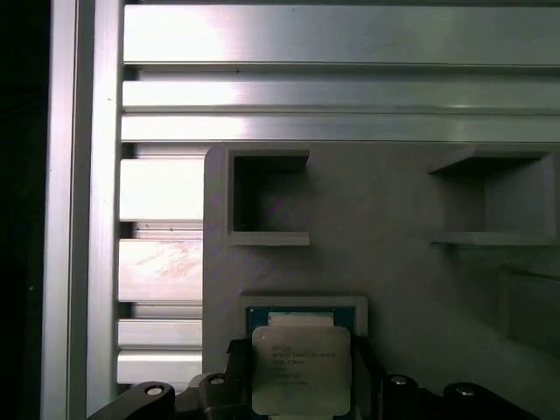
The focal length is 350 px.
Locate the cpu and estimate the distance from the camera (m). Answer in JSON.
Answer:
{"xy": [300, 367], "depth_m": 0.146}

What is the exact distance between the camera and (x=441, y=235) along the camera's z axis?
15.6 cm

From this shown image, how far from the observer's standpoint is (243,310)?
0.151m

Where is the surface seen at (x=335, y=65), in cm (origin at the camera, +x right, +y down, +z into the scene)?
(2.9, -7.5, 17.6)

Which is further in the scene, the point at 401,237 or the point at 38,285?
the point at 38,285

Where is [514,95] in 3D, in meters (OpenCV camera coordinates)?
(0.121, -0.060, 0.175)

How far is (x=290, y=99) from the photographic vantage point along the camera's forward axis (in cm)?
17.5

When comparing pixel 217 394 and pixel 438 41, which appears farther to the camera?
pixel 438 41

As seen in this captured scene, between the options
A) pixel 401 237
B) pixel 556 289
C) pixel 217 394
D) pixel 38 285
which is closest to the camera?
pixel 217 394

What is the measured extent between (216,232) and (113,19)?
0.399ft

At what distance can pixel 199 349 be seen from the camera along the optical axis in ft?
0.560

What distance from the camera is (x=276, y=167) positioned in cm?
15.2

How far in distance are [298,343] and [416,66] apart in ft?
0.479

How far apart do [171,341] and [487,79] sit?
20.7 cm

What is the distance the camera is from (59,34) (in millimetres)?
175

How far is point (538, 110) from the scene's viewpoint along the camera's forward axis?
175 millimetres

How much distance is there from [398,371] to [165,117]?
0.168 m

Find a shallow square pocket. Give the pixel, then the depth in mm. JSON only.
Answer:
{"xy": [302, 304], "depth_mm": 153}

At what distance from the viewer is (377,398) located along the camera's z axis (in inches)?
4.52
